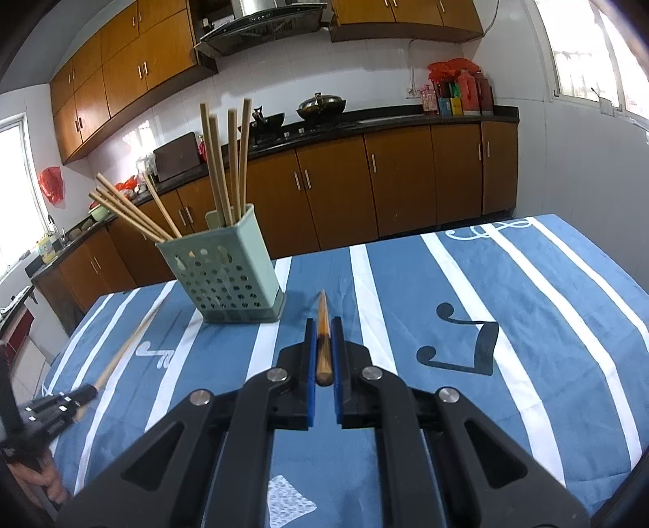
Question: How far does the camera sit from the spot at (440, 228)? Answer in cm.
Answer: ~158.8 cm

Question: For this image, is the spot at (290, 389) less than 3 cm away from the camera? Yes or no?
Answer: No

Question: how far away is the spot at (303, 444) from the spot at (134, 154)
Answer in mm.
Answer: ~2463 mm

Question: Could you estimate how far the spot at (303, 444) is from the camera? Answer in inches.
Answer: ~7.0 in

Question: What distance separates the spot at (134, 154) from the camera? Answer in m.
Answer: ~1.582 m

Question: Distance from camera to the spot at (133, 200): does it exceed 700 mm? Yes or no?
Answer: Yes

